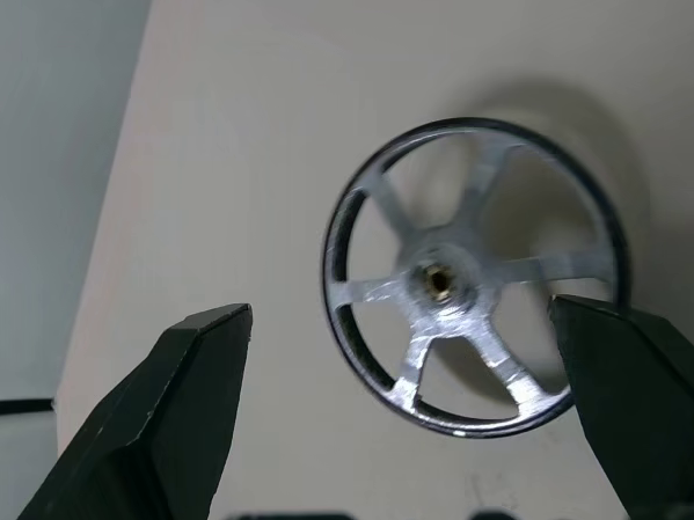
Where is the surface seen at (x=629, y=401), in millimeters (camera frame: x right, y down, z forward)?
(48, 24, 76)

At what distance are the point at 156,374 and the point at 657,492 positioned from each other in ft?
0.257

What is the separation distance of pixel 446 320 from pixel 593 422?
3.9 cm

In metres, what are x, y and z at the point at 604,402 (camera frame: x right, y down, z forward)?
(0.048, 0.026, 0.083)

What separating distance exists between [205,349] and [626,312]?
75mm

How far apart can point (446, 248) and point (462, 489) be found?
68 millimetres

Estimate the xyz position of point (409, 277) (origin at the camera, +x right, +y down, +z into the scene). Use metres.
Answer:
(0.016, 0.005, 0.118)

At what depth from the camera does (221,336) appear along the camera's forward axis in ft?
0.274

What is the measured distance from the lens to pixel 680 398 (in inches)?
2.58

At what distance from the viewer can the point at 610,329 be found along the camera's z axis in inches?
3.22

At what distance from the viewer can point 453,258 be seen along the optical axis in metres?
0.110

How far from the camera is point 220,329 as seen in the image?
0.083 meters

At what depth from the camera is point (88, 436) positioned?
2.35 inches

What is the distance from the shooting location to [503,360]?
0.109 meters

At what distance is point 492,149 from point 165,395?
0.088 m

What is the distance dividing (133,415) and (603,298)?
0.093 meters

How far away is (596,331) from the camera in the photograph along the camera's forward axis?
0.281ft

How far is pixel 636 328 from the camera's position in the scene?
76 millimetres

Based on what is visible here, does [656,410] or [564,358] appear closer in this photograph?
[656,410]
